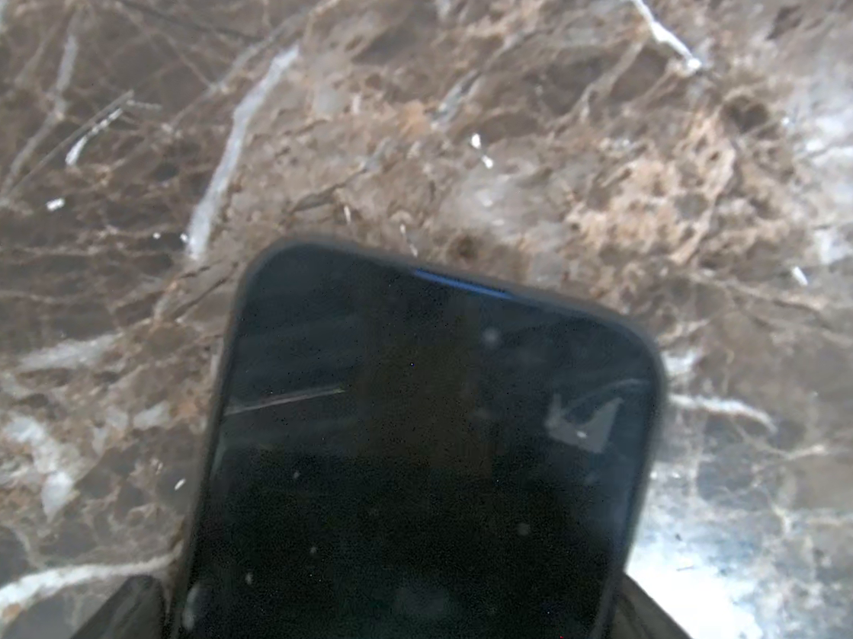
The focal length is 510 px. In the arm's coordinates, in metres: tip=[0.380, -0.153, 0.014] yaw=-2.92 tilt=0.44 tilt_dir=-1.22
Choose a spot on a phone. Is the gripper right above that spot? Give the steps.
Phone: pixel (411, 491)
Spot straight below the gripper: (370, 611)
Offset right in the picture ≈ 0.008 m
Offset up in the picture ≈ 0.022 m
Picture right, in the arm's axes = (cos(yaw), sin(yaw)) = (cos(-2.92), sin(-2.92)) = (-0.976, -0.220)
Picture up, in the arm's axes = (-sin(yaw), cos(yaw)) = (0.220, -0.976)
Move = offset right × picture right + offset up × picture up = 0.008 × (-0.976, -0.220) + 0.022 × (0.220, -0.976) = (-0.003, -0.023) m
Goal = tip + move = (0.380, -0.153) + (-0.003, -0.023) = (0.377, -0.176) m
Distance to move = √((-0.003)² + (-0.023)²) = 0.023 m
Lined up (within 0.02 m)? 0.023 ≥ 0.02, so no
